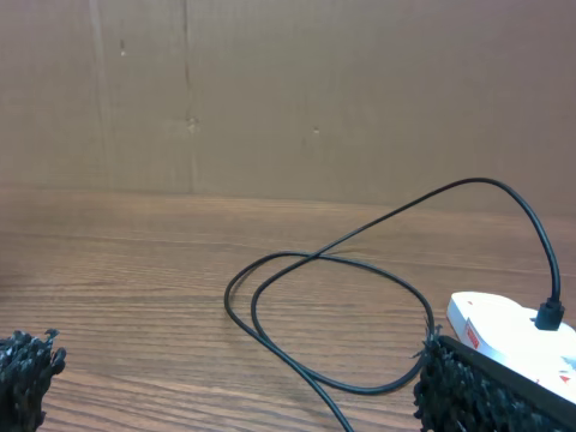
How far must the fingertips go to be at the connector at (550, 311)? 301 mm
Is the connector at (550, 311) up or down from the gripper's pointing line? down
